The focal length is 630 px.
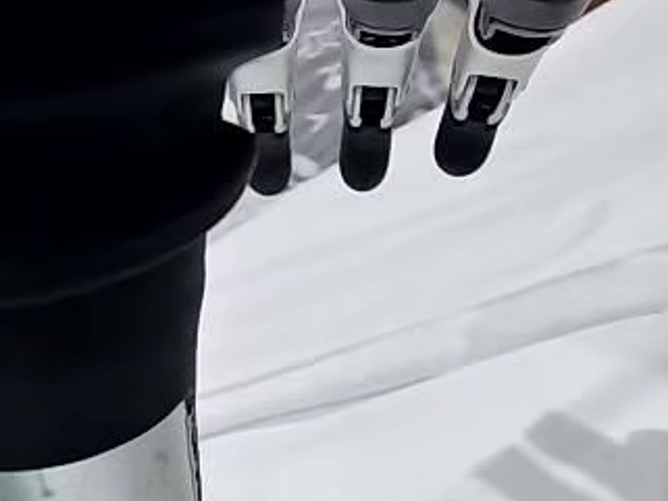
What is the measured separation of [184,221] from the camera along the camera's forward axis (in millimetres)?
57

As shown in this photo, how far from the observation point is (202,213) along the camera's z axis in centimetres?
5.8

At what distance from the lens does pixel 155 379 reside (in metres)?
0.063

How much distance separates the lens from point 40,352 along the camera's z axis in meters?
0.055

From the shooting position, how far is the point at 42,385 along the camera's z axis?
0.186ft

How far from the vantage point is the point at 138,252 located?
54mm

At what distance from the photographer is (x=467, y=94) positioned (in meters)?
0.152
